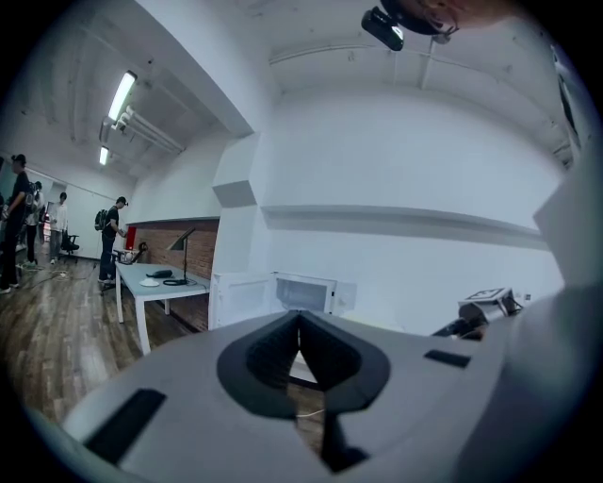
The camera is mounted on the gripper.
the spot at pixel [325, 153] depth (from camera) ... 38.5 in
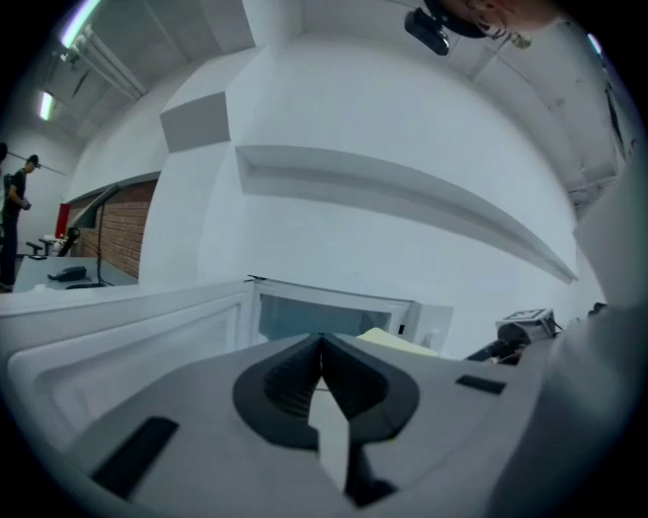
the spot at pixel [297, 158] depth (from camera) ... 22.0 in
